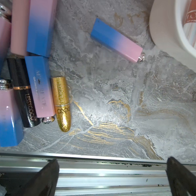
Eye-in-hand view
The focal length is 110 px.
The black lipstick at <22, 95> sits 142 millimeters from the camera.
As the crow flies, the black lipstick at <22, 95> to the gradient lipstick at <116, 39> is 129 millimeters.
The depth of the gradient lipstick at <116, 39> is 137 millimeters.
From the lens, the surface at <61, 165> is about 195 millimeters away.
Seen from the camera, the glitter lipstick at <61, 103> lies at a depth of 150 millimeters.
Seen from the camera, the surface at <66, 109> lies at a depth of 154 millimeters.
